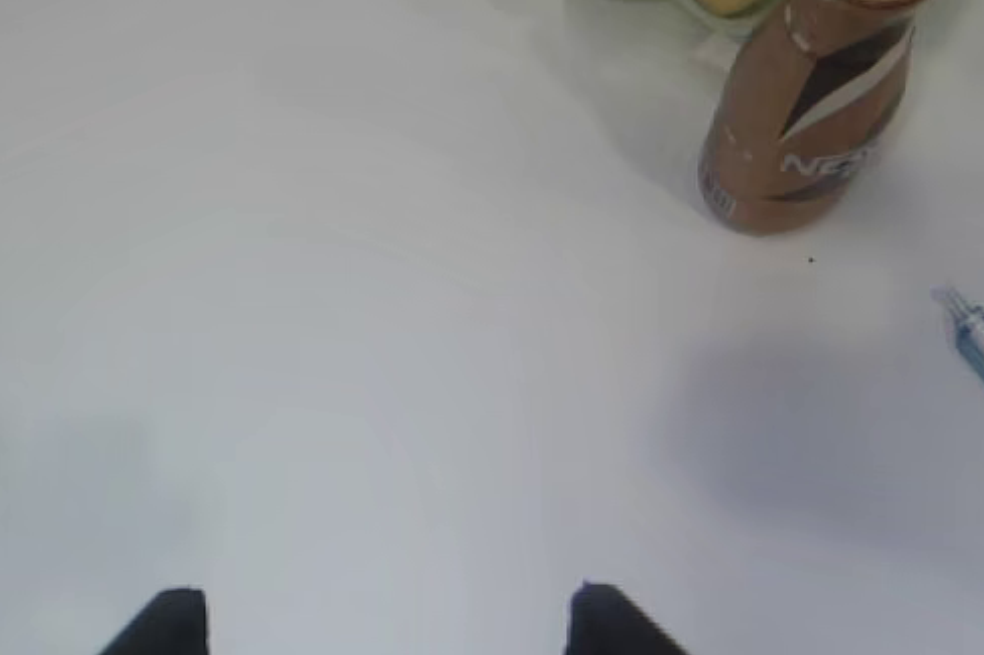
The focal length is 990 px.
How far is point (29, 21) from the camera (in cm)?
49.5
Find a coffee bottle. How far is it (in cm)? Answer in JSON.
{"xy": [819, 75], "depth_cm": 31.6}
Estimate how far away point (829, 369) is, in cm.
39.0
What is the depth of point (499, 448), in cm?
39.9
